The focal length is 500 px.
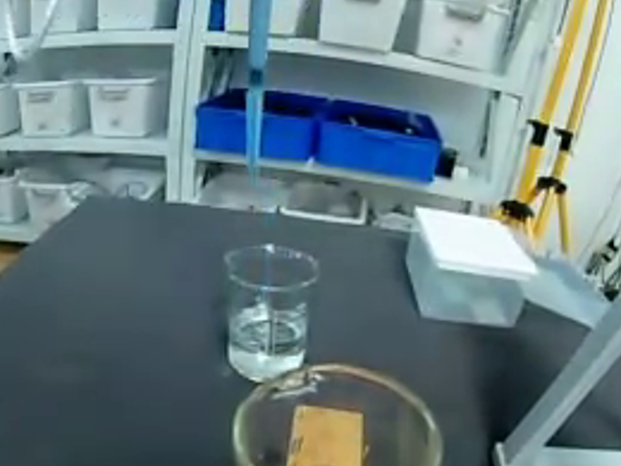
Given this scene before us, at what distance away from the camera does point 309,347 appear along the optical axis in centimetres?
40.2

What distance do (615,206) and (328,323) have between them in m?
2.337

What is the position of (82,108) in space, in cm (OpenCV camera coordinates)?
(-93.1, -54.5, 188.5)

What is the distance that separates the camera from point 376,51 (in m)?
1.579

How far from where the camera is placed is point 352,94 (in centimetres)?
221.0

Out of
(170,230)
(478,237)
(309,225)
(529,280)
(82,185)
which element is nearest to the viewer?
(529,280)

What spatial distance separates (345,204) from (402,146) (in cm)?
50.9

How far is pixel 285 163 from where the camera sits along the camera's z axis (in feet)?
5.762

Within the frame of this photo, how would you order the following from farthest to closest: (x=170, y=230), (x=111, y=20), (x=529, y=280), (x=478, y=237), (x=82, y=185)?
(x=82, y=185)
(x=111, y=20)
(x=170, y=230)
(x=478, y=237)
(x=529, y=280)

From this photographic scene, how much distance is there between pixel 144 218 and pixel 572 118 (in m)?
1.733

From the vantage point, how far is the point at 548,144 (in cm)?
194.8

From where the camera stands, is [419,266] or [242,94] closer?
[419,266]

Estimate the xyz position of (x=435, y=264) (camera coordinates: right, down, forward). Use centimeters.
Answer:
(11.1, 2.6, 44.1)

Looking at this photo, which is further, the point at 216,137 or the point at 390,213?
the point at 390,213

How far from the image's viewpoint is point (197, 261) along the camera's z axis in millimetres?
521

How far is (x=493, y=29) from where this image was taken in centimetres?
148.2

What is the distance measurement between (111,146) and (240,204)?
22.16 inches

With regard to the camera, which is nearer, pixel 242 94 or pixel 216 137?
pixel 216 137

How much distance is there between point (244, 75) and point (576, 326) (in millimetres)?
1985

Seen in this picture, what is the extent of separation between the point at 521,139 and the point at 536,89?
0.192 metres

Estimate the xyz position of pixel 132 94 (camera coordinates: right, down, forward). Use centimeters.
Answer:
(-66.5, -53.9, 176.7)

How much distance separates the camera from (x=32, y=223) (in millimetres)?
2008

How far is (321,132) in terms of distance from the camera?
1.675 metres
